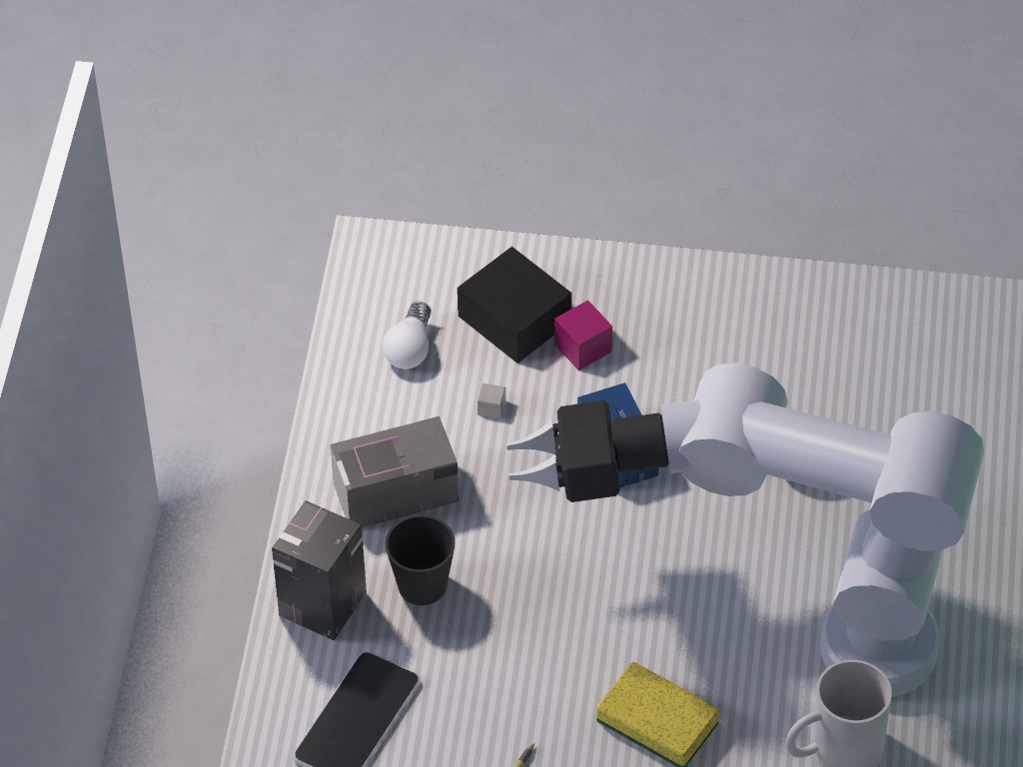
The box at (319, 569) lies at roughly 3.61 m from the camera.
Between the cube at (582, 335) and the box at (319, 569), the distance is 0.47 m.
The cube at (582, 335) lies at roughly 3.90 m from the camera.
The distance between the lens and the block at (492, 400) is 3.87 m.
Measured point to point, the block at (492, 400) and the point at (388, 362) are 0.14 m apart.
